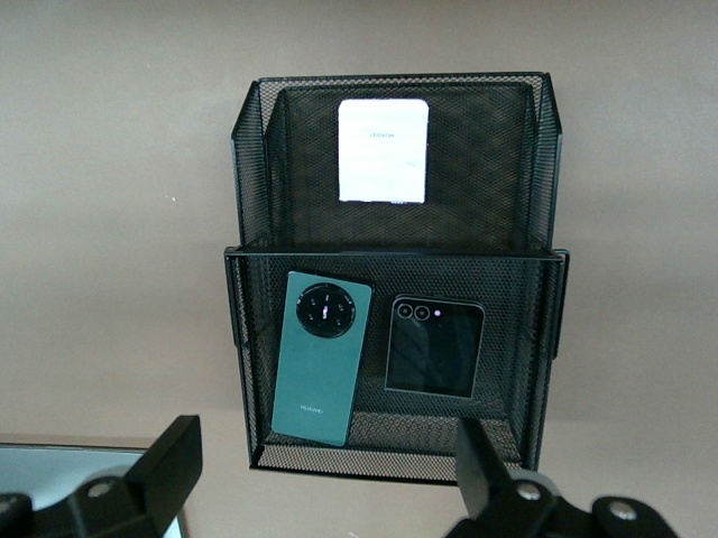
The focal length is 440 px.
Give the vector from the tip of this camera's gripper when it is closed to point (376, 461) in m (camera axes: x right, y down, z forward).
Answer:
(0.024, 0.110, 0.221)

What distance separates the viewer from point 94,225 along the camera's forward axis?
0.504 meters

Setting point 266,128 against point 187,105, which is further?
point 187,105

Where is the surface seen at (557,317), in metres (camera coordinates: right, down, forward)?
(0.147, 0.036, 0.326)

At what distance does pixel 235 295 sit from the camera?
1.144 ft

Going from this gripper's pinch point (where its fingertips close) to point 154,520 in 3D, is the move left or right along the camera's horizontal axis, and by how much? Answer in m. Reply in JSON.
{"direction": "left", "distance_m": 0.044}

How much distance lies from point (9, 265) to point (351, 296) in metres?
0.470

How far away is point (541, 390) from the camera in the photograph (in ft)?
1.119

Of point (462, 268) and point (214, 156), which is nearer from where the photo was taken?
point (462, 268)

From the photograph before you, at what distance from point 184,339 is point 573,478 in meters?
0.498

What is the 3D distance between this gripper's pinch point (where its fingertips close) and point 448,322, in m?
0.193

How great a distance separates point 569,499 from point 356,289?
40.9 cm

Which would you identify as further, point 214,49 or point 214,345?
point 214,345

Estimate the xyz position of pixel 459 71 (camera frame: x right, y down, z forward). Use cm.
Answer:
(9.3, -19.1, 41.2)

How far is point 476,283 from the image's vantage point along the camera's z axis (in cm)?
34.2

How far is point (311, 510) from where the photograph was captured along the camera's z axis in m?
0.578

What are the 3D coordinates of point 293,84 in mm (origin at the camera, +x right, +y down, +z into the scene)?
(-68, -185, 429)

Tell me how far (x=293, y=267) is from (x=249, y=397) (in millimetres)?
123

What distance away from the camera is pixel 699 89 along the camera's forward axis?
391mm

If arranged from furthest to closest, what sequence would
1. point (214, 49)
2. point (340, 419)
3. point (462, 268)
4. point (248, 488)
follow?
1. point (248, 488)
2. point (214, 49)
3. point (340, 419)
4. point (462, 268)

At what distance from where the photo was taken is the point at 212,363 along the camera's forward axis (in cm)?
53.4

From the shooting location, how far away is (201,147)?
0.463m

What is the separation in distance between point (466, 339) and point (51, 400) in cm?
57.1

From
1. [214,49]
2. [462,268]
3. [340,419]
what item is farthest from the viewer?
[214,49]

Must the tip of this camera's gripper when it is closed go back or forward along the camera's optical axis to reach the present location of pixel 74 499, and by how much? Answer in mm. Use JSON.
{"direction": "back", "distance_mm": 61}

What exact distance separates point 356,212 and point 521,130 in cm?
18.1

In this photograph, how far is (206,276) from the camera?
0.503 meters
